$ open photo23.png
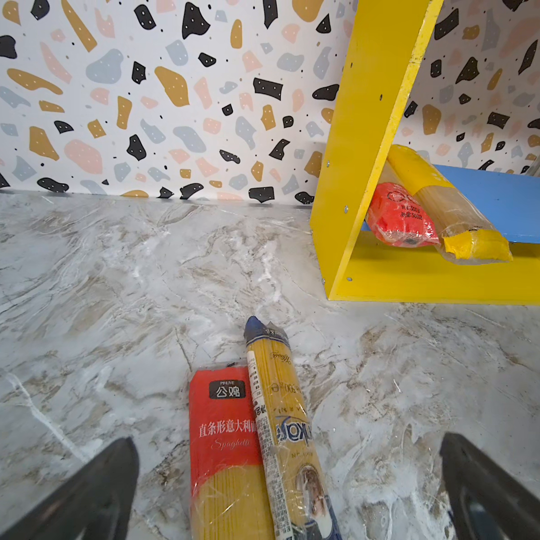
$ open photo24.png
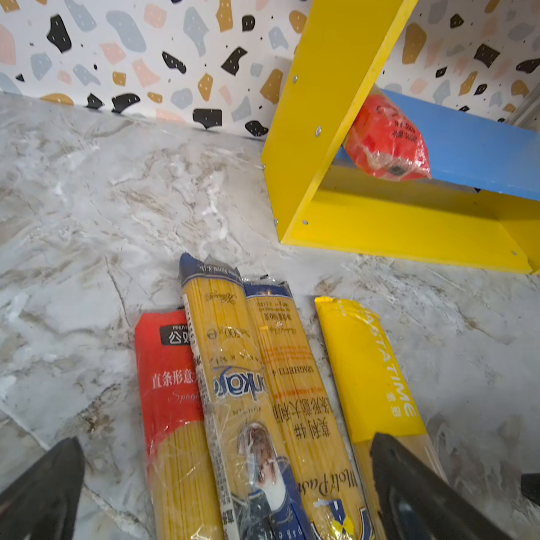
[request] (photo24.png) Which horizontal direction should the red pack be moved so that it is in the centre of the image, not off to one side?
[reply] right
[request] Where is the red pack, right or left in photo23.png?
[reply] right
